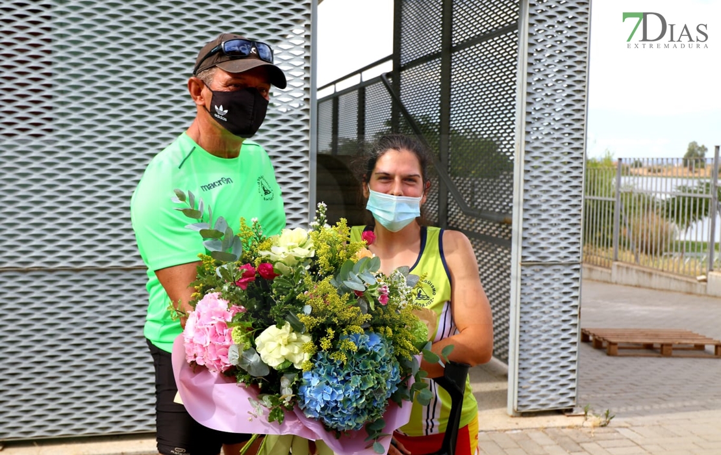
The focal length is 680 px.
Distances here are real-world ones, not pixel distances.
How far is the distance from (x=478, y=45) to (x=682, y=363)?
13.6 feet

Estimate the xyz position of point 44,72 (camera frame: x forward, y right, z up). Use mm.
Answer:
(4215, -1958, 960)

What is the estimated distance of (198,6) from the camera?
4.35 metres

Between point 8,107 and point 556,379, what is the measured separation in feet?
14.1

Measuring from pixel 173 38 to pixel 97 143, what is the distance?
827 mm

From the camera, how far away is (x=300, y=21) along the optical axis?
4.47m

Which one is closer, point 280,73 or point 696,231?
point 280,73

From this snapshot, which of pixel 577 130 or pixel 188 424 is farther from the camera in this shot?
pixel 577 130

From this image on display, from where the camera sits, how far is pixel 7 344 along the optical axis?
169 inches

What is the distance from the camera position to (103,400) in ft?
14.6

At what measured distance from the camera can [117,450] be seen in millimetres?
4402

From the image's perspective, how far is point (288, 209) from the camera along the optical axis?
4570mm

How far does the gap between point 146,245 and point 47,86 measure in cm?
270

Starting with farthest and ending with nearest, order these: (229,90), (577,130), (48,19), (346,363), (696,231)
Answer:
(696,231) > (577,130) > (48,19) > (229,90) > (346,363)

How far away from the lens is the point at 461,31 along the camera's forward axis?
6789 millimetres

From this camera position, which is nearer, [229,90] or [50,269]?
[229,90]

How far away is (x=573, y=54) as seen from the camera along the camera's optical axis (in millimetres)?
5051

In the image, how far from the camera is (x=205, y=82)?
2211 millimetres

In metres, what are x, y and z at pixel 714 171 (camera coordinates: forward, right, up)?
(11.73, 6.10, 0.97)

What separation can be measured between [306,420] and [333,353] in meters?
0.19

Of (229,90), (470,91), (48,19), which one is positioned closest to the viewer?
(229,90)

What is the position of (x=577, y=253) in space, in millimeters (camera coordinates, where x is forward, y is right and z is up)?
(5203, 1657, -196)

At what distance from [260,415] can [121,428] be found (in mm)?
3325
